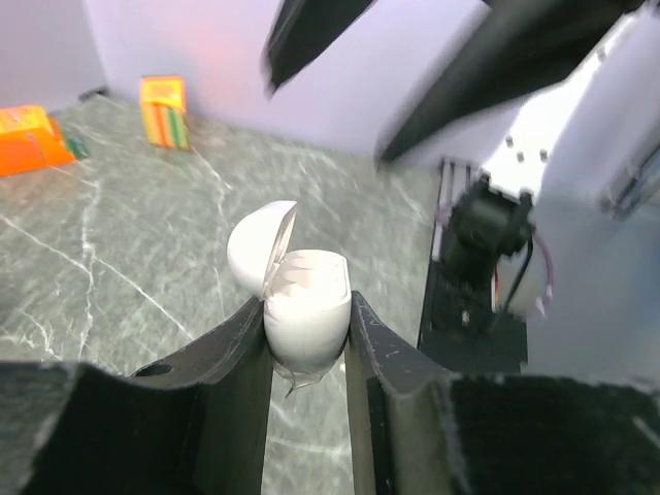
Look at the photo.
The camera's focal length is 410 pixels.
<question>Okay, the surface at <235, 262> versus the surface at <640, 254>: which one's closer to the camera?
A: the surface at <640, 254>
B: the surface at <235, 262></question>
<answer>B</answer>
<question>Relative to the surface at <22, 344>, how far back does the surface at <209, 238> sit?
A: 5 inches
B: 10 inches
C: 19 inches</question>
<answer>A</answer>
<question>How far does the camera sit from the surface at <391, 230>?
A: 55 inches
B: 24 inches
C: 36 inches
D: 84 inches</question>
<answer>B</answer>
